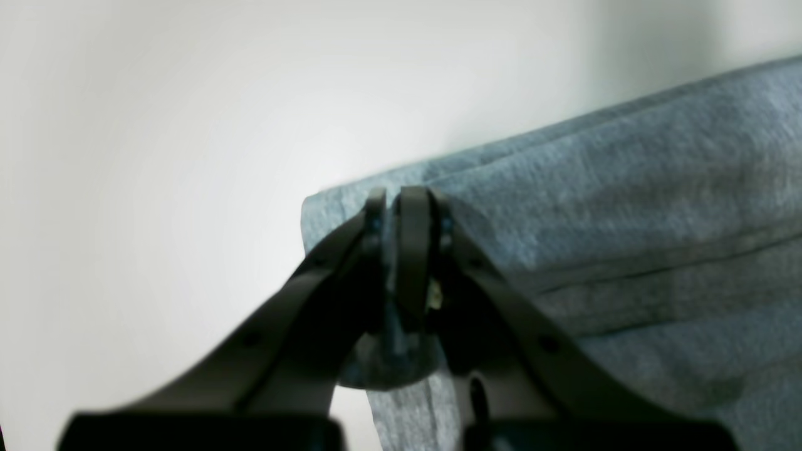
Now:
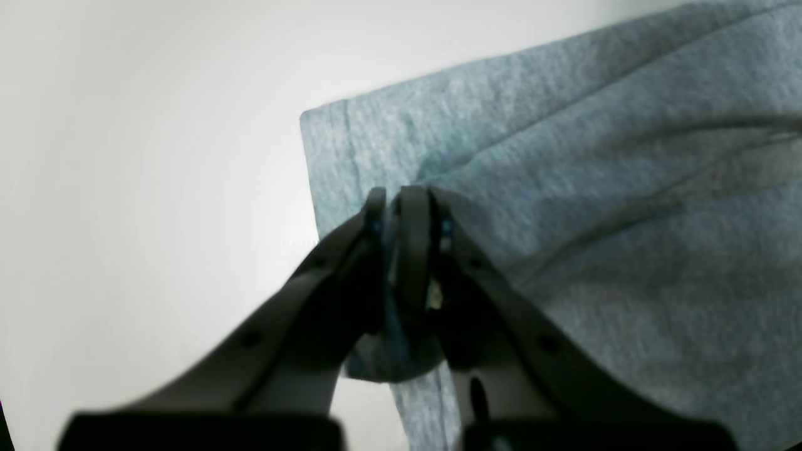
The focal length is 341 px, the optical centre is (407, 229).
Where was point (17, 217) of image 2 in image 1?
[26, 352]
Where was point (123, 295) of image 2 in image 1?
hidden
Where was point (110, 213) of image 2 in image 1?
[117, 348]
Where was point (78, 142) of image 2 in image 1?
[91, 286]
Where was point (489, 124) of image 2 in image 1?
hidden
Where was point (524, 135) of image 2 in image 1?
hidden
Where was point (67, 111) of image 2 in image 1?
[84, 260]
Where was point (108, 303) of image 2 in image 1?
hidden
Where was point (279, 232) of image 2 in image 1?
hidden
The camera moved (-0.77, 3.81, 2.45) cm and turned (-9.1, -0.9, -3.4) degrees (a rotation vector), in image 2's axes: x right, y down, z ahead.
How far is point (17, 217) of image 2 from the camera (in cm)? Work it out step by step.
In image 1: (26, 352)
Lens distortion: too large to triangulate
Depth by eye: about 20.7 cm
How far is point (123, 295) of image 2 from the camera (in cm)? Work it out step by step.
In image 1: hidden, so can't triangulate
Depth by eye: about 20.8 cm
